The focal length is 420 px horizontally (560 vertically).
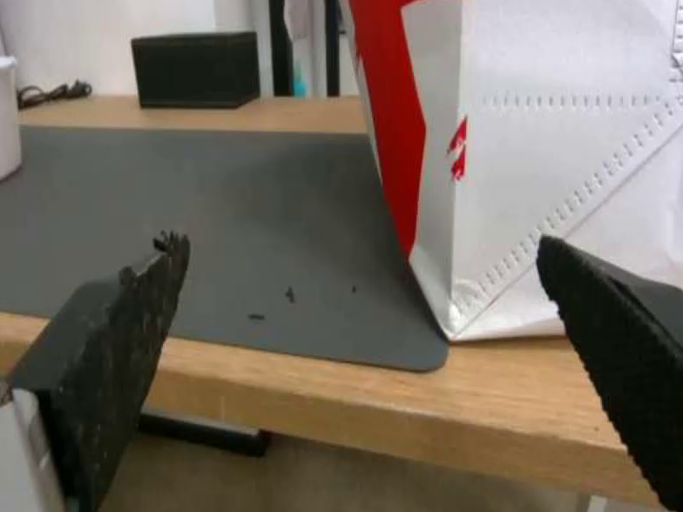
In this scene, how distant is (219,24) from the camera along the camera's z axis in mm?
891

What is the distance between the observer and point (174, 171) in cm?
47.7

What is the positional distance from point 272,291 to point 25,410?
7.85 inches

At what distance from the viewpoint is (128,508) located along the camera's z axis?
1105mm

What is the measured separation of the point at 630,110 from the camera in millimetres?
188

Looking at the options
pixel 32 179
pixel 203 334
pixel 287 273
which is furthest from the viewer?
pixel 32 179

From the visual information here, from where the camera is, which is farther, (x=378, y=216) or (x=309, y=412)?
(x=378, y=216)

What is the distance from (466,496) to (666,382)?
3.873ft

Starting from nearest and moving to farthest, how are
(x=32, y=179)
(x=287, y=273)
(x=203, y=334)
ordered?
(x=203, y=334), (x=287, y=273), (x=32, y=179)

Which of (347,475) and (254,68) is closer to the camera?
(254,68)

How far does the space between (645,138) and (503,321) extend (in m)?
0.086

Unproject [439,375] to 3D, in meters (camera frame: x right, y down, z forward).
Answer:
(0.046, 0.043, 0.204)

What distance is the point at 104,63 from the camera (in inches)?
37.35

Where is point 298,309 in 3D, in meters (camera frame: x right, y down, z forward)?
(-0.026, 0.024, 0.250)

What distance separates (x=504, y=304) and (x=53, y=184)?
0.470 m

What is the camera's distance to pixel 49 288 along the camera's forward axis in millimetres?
299

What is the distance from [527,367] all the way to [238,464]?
44.57 inches

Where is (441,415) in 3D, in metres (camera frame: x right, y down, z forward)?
(0.043, 0.052, 0.185)

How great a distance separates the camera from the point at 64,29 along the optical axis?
945 millimetres

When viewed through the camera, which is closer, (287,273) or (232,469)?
(287,273)

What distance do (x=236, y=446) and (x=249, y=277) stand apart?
1054 mm

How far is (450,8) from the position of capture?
0.193m

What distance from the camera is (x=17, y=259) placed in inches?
13.04
